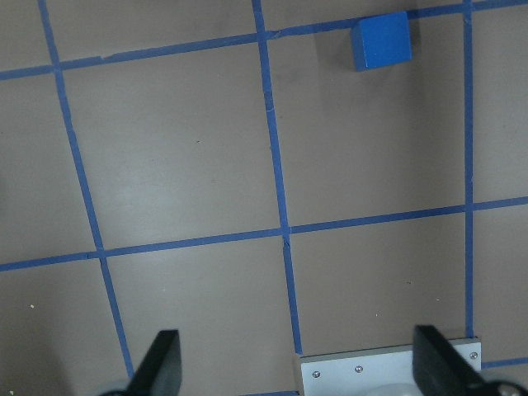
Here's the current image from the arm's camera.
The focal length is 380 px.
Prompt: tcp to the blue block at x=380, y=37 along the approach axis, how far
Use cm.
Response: 26.3

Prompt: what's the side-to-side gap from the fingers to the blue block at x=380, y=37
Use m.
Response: right: 0.107

